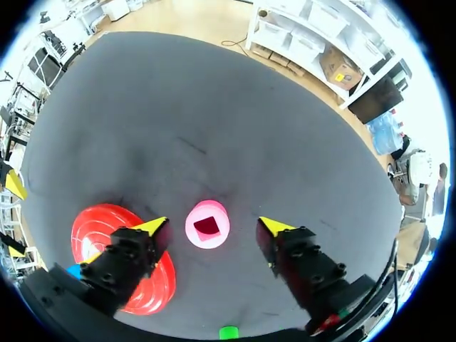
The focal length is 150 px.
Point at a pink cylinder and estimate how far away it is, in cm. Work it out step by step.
Location: (206, 222)
Endpoints: (185, 224), (229, 224)
Span in pixels = 229 - 185 = 44 px
Physical span: about 3.3 cm
Depth = focal length * physical span / span in pixels = 150 * 3.3 / 44 = 11.2 cm
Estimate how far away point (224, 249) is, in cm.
15.1
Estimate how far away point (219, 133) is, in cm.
17.3
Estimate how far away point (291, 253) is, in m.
0.063
